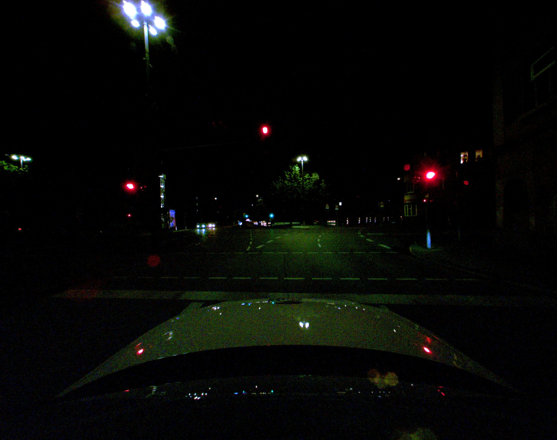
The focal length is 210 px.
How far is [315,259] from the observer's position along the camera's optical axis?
800cm

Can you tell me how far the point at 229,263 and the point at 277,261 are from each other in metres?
1.74

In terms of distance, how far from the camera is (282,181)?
42.1 metres

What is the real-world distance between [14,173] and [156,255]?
37085 millimetres

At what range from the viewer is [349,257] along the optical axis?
810 cm

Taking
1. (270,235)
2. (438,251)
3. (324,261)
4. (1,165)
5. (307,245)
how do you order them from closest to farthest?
(324,261)
(438,251)
(307,245)
(270,235)
(1,165)

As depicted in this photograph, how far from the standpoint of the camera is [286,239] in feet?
52.9

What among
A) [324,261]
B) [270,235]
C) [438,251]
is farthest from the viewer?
[270,235]

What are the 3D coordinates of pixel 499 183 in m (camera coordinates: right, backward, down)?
(8.58, -8.25, -1.38)

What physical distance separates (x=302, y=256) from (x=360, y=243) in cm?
514

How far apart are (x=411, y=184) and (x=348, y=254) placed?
2520 cm

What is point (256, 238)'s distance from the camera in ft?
56.8

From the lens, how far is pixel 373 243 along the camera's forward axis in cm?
1210

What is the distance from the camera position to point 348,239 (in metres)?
14.4

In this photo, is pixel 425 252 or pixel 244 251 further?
pixel 244 251

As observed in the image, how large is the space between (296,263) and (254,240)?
9090 millimetres

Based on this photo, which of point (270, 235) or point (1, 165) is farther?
point (1, 165)

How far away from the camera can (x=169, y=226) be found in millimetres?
37383

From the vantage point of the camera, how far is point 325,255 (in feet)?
28.4

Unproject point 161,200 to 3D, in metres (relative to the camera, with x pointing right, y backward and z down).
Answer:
(-39.78, -68.68, -5.92)

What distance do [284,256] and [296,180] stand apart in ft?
115

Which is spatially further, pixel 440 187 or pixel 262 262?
pixel 440 187

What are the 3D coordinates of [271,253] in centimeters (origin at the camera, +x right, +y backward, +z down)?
(-51, -955, 157)
